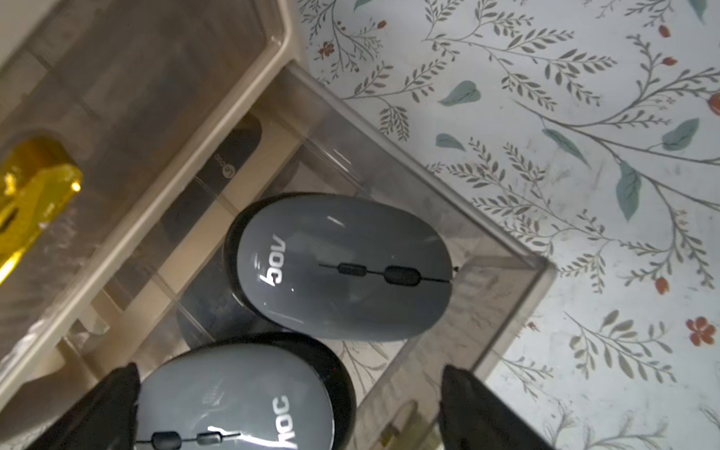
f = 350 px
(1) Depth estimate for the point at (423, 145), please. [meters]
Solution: Somewhere near 0.288 m.
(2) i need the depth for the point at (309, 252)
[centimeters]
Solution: Roughly 15.6 cm from the viewpoint.
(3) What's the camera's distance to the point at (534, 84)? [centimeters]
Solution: Looks like 29.6 cm.
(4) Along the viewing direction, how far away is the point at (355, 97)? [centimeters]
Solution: Roughly 29.0 cm.
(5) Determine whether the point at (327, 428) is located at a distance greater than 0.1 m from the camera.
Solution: Yes
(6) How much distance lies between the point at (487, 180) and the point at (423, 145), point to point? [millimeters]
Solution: Just about 53 mm.
